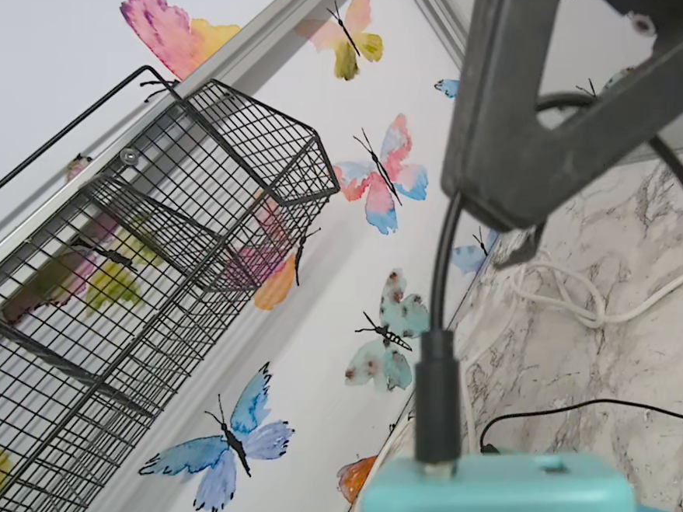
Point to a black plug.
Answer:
[437,392]

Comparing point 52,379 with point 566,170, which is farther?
point 52,379

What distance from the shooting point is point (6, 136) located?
49.6 cm

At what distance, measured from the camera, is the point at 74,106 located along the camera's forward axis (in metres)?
0.52

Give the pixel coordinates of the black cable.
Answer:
[440, 284]

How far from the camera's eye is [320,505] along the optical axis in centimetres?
62.5

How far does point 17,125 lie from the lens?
0.50 m

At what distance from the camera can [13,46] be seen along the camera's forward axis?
0.50 m

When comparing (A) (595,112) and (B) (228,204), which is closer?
(A) (595,112)

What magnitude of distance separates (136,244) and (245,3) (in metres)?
0.26

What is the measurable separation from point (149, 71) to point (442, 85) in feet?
1.26

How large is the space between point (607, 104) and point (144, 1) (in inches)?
22.07

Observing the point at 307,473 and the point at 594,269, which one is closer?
the point at 594,269

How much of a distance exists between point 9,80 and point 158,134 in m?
0.10

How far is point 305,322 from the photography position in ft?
2.07

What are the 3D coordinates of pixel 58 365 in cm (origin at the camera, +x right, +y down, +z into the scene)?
(-20.9, 8.0, 48.7)

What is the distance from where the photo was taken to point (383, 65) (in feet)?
2.31

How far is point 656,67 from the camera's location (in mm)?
71

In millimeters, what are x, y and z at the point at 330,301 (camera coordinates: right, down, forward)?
(-5, 51, 647)
